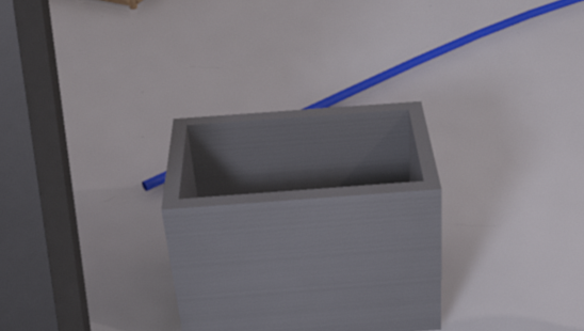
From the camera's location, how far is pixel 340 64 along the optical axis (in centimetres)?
67.1

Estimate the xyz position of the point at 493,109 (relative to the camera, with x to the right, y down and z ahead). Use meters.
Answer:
(0.115, -0.032, 0.615)

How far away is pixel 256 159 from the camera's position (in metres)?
0.492

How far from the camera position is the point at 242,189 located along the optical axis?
501 millimetres

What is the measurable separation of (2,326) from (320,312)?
133 millimetres

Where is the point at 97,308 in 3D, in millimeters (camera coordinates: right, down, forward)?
(-88, 64, 499)

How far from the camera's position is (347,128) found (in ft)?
1.589

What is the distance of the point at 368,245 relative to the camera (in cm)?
44.2

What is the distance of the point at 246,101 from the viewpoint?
642 mm

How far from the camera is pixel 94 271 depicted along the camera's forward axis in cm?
52.1

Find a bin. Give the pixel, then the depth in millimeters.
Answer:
[304,236], 439 millimeters

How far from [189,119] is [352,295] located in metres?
0.107

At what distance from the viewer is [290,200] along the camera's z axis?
0.429 m
